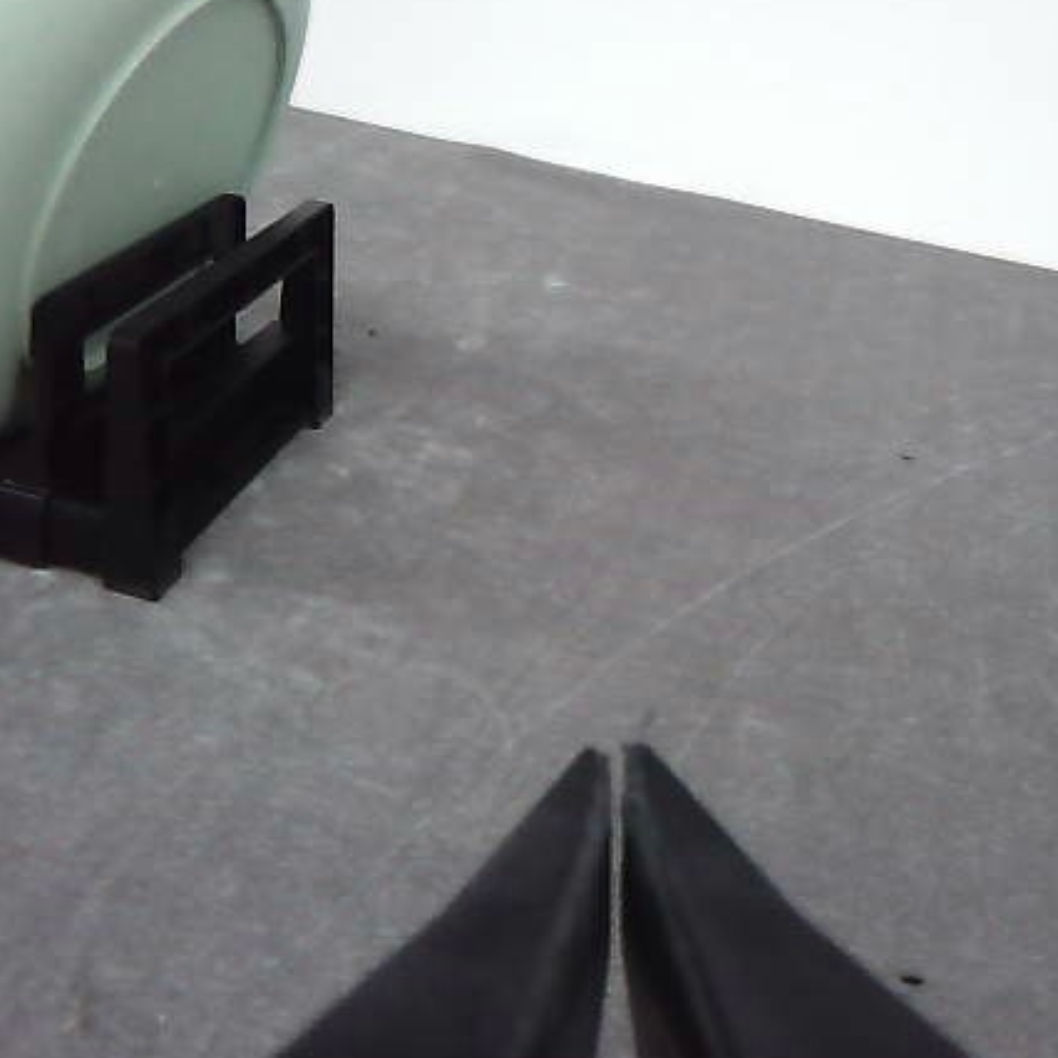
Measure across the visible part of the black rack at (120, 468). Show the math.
Real span ≈ 8.2 cm
Edge pixels: (41, 302), (171, 581)
Span in pixels = √((171 - 41)² + (581 - 302)²) = 308 px
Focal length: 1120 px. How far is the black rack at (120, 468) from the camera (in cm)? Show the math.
Distance = focal length × real span / span in pixels = 1120 × 8.2 / 308 = 29.8 cm
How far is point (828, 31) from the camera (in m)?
0.65
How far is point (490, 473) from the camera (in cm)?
39.7
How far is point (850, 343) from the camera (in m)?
0.55
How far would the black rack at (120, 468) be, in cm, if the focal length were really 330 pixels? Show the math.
Distance = focal length × real span / span in pixels = 330 × 8.2 / 308 = 8.8 cm
